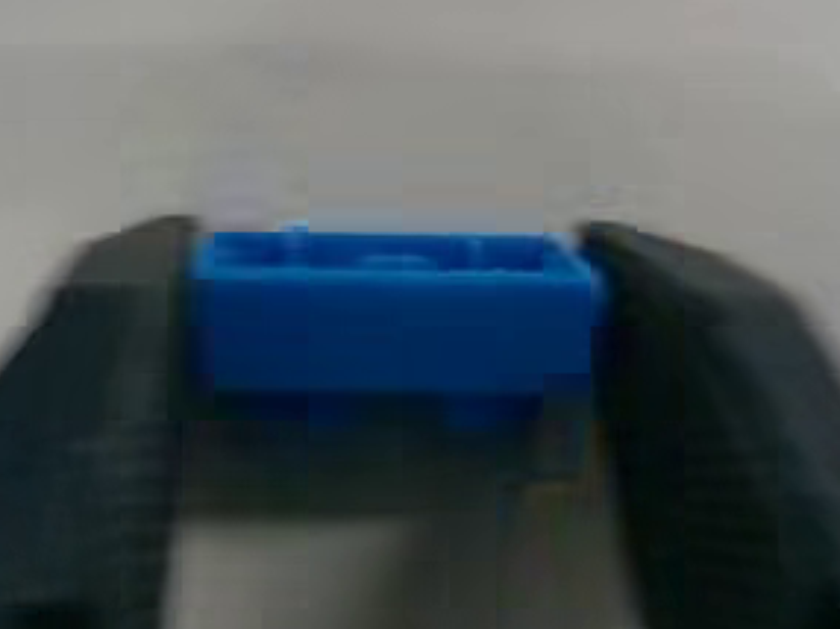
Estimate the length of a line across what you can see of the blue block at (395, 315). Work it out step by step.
True span ≈ 1.3 cm
Edges: (394, 396), (397, 237)
Span in the image = √((397 - 394)² + (396 - 237)²) = 159 px
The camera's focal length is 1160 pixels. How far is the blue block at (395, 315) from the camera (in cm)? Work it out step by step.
Distance = focal length × true span / span in the image = 1160 × 1.3 / 159 = 9.5 cm
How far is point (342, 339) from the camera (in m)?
0.096
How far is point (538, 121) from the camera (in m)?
0.114
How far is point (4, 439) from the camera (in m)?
0.071
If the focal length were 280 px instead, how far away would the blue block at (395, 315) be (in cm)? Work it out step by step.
Distance = focal length × true span / span in the image = 280 × 1.3 / 159 = 2.3 cm
